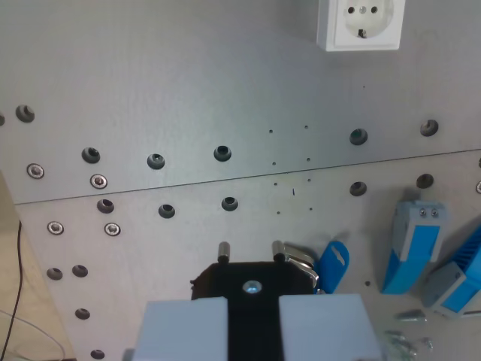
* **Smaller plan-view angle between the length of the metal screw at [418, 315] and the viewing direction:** 89°
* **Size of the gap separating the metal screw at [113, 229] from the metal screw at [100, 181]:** 45 millimeters
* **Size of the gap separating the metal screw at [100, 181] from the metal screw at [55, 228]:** 64 millimeters
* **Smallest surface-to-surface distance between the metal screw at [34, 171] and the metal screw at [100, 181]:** 48 millimeters
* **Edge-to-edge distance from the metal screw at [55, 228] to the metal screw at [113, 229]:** 44 millimeters
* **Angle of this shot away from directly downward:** 27°
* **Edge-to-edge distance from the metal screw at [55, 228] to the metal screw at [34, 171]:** 55 millimeters
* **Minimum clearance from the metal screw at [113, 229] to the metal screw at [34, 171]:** 83 millimeters
